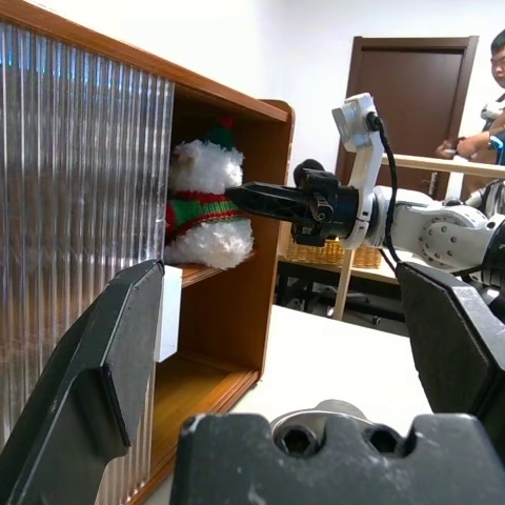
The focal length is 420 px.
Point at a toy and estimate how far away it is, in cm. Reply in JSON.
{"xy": [208, 231], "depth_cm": 40.0}
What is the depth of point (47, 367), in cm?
7.0
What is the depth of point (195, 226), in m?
0.403
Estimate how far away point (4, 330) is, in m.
0.198
